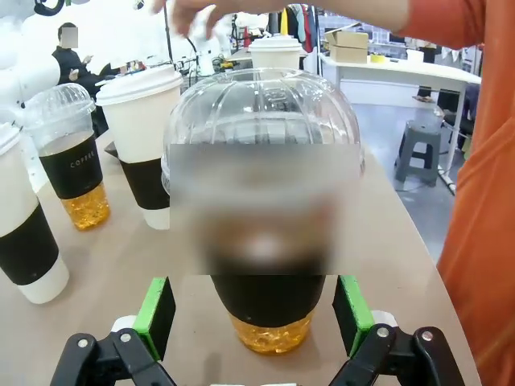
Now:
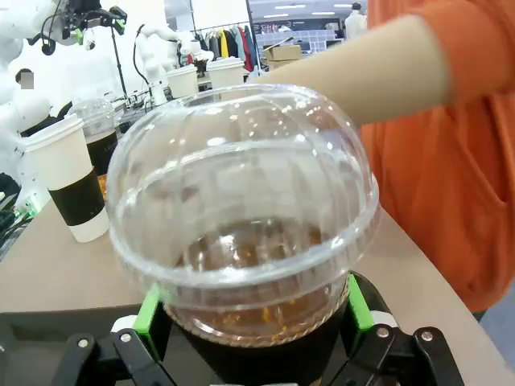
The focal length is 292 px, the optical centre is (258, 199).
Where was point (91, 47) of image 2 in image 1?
[139, 7]
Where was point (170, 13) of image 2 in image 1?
out of view
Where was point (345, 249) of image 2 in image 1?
moved
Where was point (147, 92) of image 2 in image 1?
[194, 60]
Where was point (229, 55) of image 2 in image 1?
[288, 32]
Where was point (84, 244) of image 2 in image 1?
[31, 306]
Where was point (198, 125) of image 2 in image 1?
moved
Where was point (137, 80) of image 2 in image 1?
[185, 46]
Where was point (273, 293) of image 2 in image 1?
moved
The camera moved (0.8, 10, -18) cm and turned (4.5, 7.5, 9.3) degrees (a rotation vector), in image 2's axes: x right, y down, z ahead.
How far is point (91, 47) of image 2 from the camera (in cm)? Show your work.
Match in image 1: (139, 7)
Lens distortion: too large to triangulate
Depth by eye: about 208.7 cm
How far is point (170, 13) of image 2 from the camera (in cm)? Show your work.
Match in image 1: out of view, so can't triangulate
Depth by eye: about 397.5 cm
